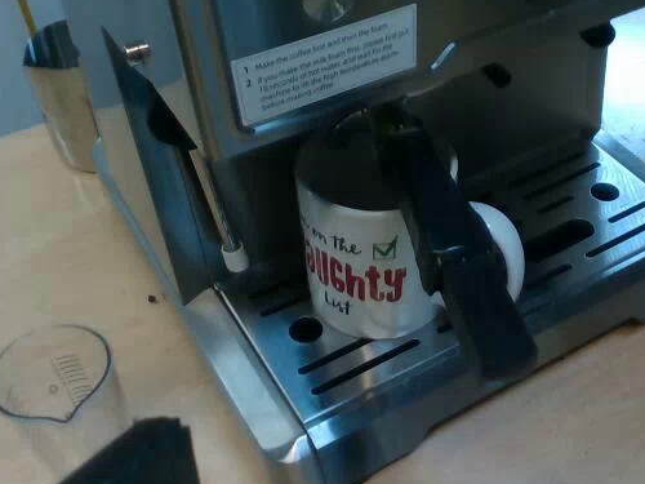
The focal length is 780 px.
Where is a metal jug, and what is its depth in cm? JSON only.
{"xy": [62, 92], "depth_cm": 54.8}
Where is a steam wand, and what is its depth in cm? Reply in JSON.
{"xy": [216, 208], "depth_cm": 39.5}
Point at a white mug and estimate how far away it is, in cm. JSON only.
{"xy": [359, 275], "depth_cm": 38.6}
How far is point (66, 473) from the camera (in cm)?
36.2
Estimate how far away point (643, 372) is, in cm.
48.4
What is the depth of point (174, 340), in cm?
49.4
